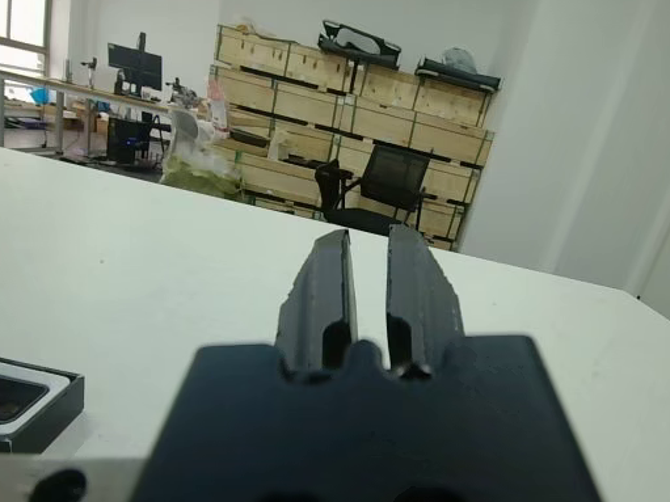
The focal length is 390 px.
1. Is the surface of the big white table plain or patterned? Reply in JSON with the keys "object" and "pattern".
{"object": "white table", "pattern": "plain"}
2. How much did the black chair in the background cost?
I can't tell the chair's price from this photo.
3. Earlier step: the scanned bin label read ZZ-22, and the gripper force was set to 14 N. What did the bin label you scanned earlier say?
It said ZZ-22.
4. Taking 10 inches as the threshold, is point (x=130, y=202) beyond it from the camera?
Yes
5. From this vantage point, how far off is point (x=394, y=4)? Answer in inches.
Approximately 113.6 inches
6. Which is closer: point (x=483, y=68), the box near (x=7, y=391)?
The box near (x=7, y=391)
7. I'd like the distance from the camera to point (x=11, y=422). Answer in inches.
Approximately 6.8 inches
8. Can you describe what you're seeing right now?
My dark gripper is over a white table with part of a black-edged box at the left, and behind it are a black chair, stacked wooden-looking crates, and a desk with a monitor in a white-walled room.
